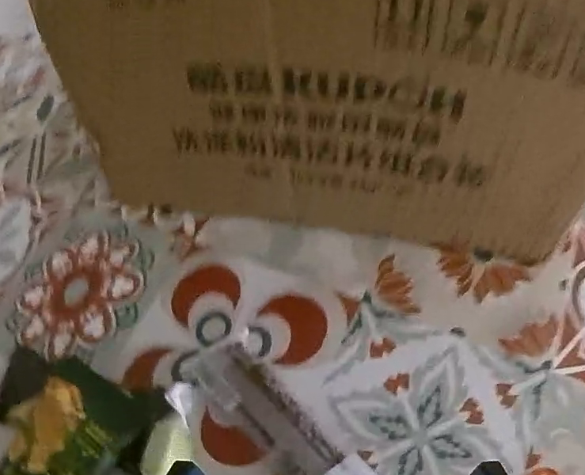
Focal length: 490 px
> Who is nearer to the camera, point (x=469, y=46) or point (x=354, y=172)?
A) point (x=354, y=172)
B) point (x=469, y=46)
B
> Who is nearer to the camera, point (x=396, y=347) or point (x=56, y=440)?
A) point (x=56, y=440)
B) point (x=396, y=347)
A
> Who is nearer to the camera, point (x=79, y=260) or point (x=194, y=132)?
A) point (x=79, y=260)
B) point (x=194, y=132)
B
